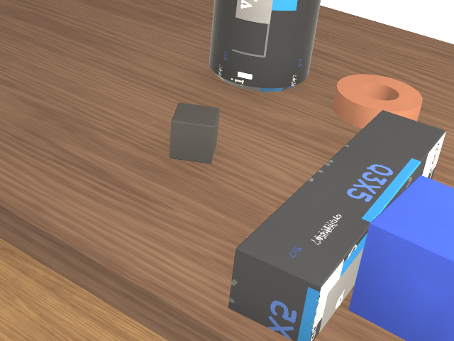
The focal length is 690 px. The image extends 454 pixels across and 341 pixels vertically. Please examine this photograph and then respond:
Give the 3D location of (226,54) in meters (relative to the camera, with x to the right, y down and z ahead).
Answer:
(0.000, -0.097, 0.576)

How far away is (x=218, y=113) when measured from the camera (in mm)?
479

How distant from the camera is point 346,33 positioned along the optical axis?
0.733 meters

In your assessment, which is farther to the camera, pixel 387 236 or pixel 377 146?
pixel 377 146

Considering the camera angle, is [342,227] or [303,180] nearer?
[342,227]

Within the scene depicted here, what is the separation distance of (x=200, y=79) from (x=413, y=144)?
0.716 ft

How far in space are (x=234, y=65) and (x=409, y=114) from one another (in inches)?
5.83

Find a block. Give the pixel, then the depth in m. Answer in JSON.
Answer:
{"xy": [194, 133], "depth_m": 0.465}

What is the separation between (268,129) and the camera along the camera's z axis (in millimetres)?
529

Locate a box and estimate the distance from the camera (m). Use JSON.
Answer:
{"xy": [328, 228], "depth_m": 0.355}

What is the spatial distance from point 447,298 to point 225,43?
1.043ft

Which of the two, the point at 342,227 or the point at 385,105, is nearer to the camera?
the point at 342,227

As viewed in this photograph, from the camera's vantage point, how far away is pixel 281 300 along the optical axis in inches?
13.06

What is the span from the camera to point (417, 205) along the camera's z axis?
1.144ft

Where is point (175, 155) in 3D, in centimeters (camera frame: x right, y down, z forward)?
(-3.6, -1.0, 47.6)

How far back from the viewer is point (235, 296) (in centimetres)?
34.8

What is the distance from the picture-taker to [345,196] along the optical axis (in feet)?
1.255

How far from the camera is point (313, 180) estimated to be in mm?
394

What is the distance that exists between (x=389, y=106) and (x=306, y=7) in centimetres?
10.3
